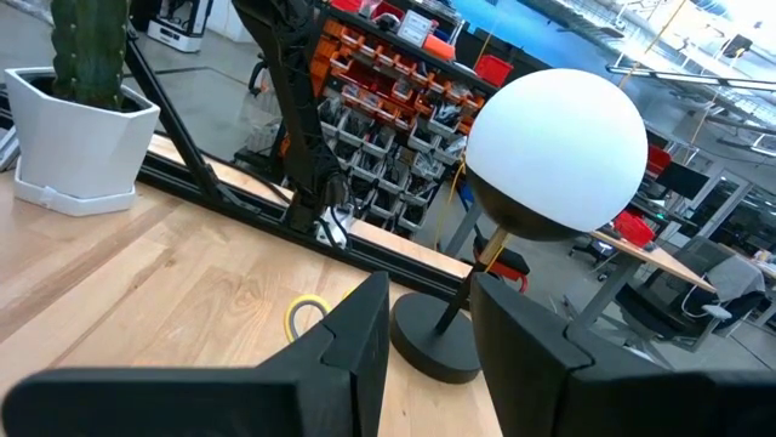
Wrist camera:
<question>The white lamp globe: how wide? (Unit: centimeters) Roughly is fine.</question>
<answer>19</answer>
<question>i need the depth for the potted plant
(Unit: centimeters) Roughly is fine.</question>
<answer>43</answer>
<question>How far from the camera would you say the white lamp globe is? (Unit: centimeters) Roughly is fine.</question>
<answer>40</answer>
